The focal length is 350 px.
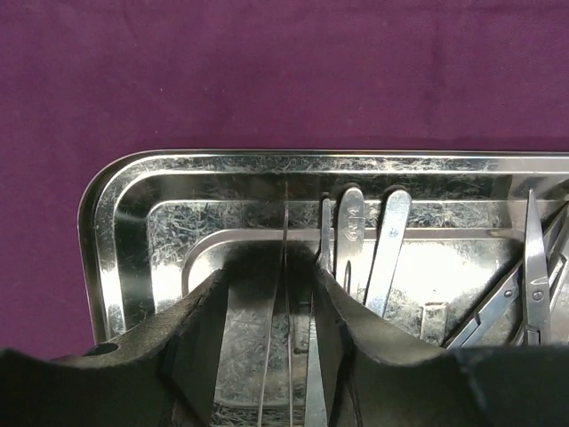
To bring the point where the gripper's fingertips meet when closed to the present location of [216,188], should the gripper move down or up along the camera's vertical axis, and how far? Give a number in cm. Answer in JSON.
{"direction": "up", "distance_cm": 3.6}

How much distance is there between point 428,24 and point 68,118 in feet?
0.470

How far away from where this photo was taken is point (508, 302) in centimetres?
15.7

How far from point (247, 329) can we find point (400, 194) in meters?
0.092

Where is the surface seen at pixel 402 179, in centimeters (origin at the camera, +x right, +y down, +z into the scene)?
(4.6, -1.5, 14.2)

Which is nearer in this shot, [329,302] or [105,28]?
[329,302]

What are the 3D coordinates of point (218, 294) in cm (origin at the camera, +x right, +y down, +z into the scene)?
(-2.5, 2.7, 12.1)

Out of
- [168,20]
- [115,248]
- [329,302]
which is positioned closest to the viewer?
[329,302]

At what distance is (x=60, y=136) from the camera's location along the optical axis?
0.136 metres

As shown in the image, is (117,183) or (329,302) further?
(117,183)

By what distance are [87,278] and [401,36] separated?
0.162m

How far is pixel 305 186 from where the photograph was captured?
0.467 feet

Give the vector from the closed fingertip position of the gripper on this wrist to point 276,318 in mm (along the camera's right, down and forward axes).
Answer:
(2, 22, 11)

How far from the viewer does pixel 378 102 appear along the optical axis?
5.33 inches

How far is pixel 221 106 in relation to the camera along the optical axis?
0.134 metres

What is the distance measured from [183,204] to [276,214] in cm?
3.9

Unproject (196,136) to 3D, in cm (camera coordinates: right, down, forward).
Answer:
(-3.7, -3.2, 13.7)

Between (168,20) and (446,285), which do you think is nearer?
(168,20)

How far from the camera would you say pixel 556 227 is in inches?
5.84

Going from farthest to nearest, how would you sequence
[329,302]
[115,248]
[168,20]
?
[115,248]
[168,20]
[329,302]

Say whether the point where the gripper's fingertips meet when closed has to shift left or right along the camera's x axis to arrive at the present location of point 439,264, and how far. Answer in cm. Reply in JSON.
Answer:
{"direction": "right", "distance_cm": 7.5}

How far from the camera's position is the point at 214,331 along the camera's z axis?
110 millimetres

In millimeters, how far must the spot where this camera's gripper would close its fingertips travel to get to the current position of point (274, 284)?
9

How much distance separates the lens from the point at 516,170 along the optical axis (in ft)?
0.463

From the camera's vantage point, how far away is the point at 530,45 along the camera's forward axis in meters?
0.131

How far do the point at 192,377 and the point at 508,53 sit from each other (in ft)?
0.510

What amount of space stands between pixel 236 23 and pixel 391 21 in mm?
57
